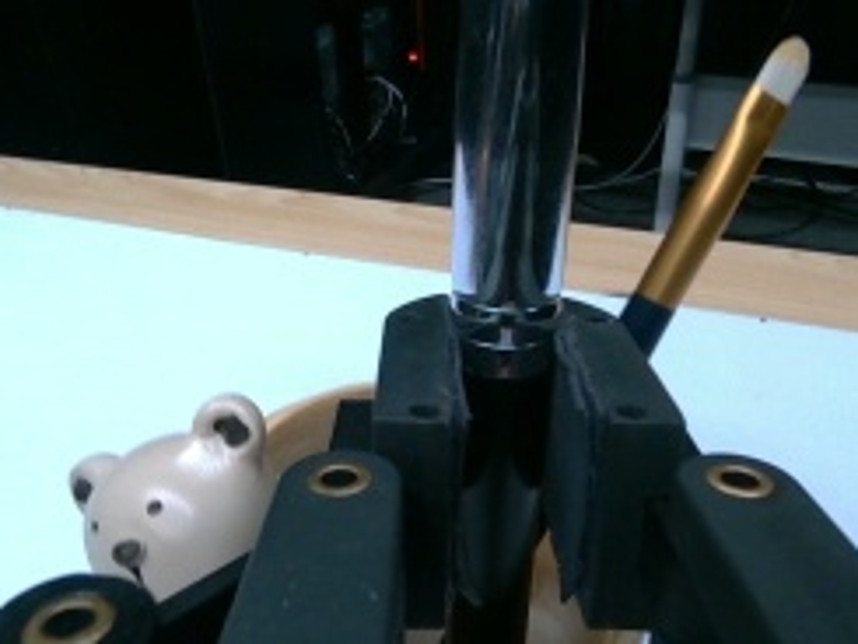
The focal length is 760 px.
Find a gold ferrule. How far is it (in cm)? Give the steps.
Position in the image: (712, 201)
Endpoints: (656, 303), (767, 96)
Apparent size = √((767 - 656)² + (303 - 96)²) = 235 px
Real size ≈ 3.6 cm
Distance = focal length × real size / apparent size = 760 × 3.6 / 235 = 11.6 cm
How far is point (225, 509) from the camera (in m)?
0.100
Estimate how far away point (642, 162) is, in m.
1.849
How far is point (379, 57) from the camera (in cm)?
184.5
